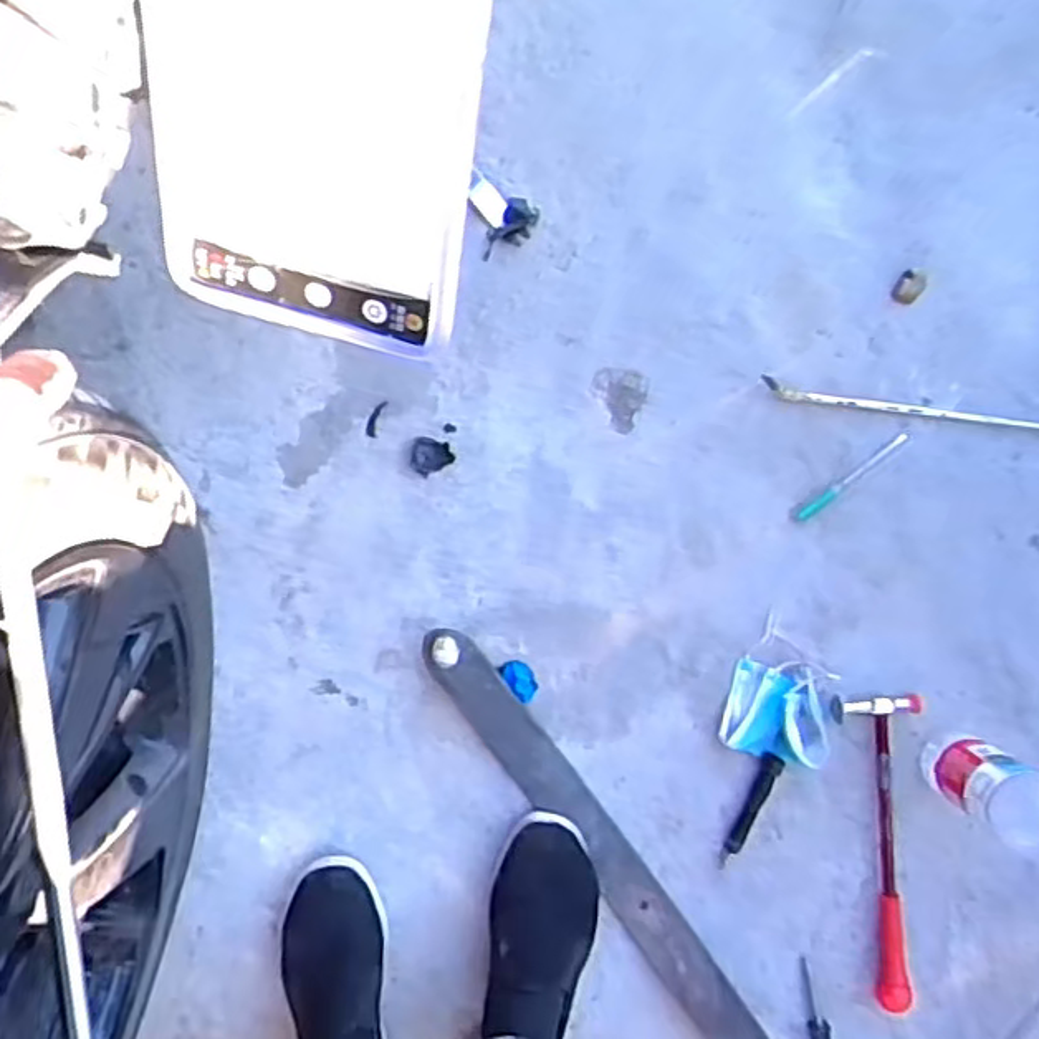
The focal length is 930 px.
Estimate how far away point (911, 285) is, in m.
0.866
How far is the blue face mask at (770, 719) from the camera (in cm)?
85.9
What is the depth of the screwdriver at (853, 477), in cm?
88.0
